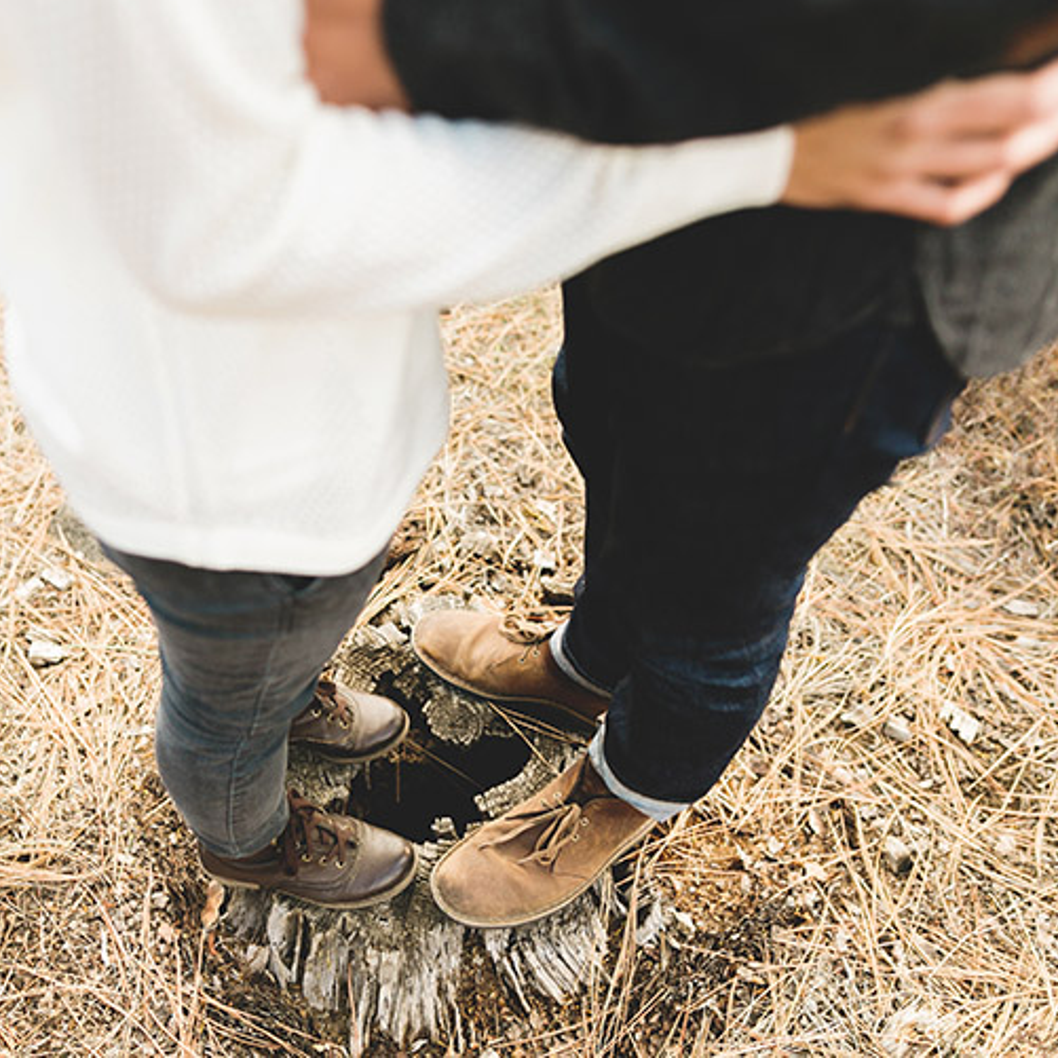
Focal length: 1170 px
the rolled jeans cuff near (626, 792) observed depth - 4 ft
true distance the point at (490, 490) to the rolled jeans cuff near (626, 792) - 2 ft
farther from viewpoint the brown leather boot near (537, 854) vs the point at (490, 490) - The point at (490, 490)
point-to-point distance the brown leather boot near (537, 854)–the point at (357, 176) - 3 ft
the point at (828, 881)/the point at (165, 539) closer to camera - The point at (165, 539)
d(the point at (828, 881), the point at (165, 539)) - 3 ft
